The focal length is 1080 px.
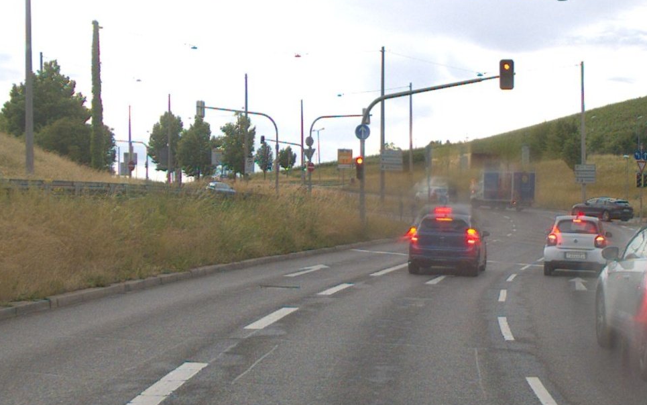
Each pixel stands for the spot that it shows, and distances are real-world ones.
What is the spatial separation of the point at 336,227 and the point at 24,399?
28.3m

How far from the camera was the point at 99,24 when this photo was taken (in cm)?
7413

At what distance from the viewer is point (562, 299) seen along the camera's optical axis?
63.5 ft

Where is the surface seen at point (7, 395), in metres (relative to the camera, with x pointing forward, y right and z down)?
(8.76, -2.53, 1.47)

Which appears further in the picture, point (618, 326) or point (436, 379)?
point (618, 326)

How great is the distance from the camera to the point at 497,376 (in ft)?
33.7

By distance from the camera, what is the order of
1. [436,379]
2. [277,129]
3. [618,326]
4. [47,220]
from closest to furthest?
[436,379] → [618,326] → [47,220] → [277,129]

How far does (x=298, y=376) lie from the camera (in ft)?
32.6

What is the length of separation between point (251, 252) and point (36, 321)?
1451cm

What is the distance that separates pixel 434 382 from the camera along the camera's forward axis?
9.86 metres

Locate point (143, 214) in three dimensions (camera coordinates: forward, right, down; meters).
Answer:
(25.32, -4.16, 0.28)

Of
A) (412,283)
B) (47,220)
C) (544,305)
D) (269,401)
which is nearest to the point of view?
(269,401)

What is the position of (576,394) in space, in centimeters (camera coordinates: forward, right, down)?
(938, 222, 160)

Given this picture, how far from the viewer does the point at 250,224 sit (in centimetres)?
2969

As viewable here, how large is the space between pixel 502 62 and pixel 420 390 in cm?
3136

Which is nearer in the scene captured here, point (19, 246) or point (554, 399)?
point (554, 399)

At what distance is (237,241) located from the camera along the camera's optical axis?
2808 centimetres

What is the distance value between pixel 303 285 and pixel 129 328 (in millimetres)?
8466

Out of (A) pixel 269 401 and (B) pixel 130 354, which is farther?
(B) pixel 130 354

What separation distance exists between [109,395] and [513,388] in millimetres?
3481

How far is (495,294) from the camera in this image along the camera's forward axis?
19924 millimetres

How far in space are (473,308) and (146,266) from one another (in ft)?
23.5

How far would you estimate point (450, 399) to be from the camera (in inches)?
356
